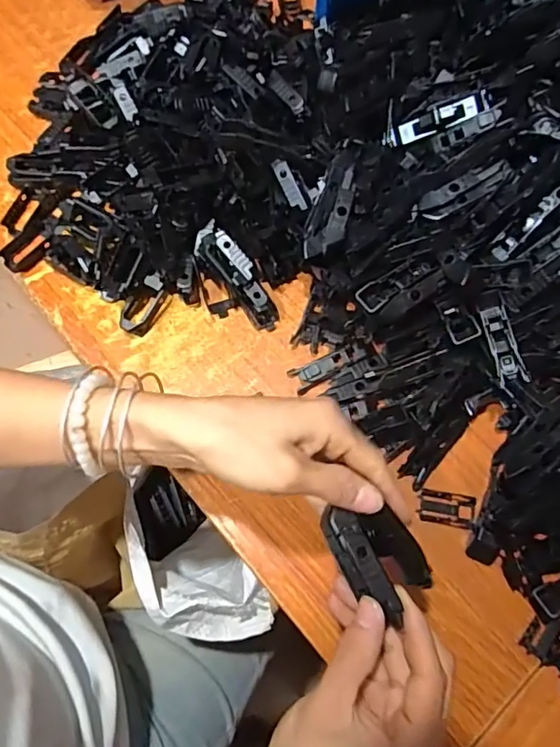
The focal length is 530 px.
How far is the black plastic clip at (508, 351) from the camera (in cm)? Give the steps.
Edges: (481, 309), (514, 398)
Real size ≈ 6.5 cm
Size in pixels = √((514 − 481)² + (398 − 309)²) = 95 px
Depth = focal length × real size / size in pixels = 530 × 6.5 / 95 = 36.3 cm
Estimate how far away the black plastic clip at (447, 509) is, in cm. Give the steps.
Edges: (419, 504), (475, 513)
Real size ≈ 4.0 cm
Size in pixels = √((475 − 419)² + (513 − 504)²) = 57 px
Depth = focal length × real size / size in pixels = 530 × 4.0 / 57 = 37.2 cm
